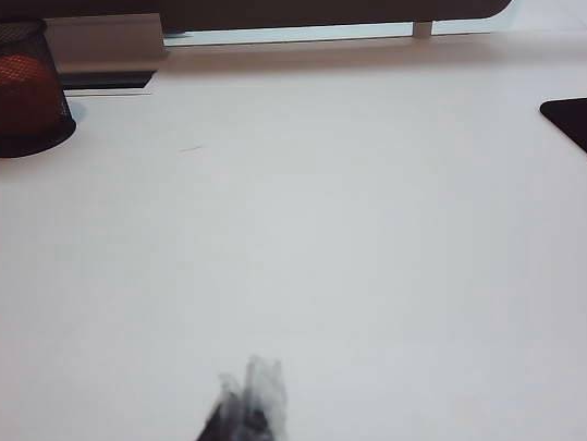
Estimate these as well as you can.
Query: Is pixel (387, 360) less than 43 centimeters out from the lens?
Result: yes
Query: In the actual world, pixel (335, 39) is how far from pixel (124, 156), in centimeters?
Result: About 34.5 centimeters, straight-line.
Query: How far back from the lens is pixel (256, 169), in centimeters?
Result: 40.0 centimeters or so.
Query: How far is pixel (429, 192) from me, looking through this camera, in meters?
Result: 0.360 meters, roughly.
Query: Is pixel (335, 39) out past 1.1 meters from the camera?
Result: no
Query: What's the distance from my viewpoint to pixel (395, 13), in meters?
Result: It's roughly 0.605 meters from the lens.
